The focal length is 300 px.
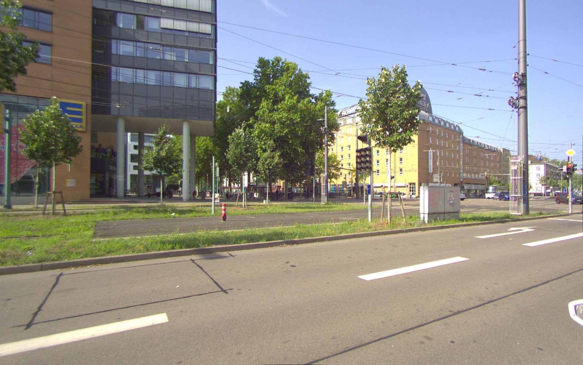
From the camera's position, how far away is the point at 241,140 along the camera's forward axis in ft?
72.6

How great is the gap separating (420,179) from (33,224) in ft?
261

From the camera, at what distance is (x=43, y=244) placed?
756 cm

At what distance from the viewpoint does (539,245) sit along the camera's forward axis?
7510 millimetres

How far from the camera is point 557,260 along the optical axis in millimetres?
6066

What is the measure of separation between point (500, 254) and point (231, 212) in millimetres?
14891

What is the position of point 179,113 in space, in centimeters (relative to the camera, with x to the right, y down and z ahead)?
(-1418, -848, 3715)

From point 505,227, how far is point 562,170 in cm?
1424

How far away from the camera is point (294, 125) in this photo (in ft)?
133

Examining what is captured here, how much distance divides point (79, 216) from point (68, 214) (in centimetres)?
132

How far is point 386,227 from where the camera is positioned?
952 centimetres

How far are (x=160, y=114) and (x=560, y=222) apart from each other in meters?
37.7

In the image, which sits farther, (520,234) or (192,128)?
(192,128)

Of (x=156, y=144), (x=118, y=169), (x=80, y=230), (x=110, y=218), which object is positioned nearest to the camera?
(x=80, y=230)

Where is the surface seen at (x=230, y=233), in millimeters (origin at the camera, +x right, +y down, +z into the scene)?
(-1925, 1430, 9123)

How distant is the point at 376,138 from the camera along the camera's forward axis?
38.3 ft

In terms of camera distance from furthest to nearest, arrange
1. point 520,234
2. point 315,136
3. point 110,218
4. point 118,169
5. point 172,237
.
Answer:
point 315,136 > point 118,169 > point 110,218 > point 520,234 > point 172,237

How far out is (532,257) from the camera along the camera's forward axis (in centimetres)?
620

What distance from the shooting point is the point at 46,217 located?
14972 mm

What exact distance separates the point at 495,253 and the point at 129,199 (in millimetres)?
35048

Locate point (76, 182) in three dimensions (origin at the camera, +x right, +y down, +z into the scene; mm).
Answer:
(-22800, -243, 31323)

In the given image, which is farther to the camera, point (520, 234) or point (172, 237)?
point (520, 234)

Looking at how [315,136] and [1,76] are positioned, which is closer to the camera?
[1,76]
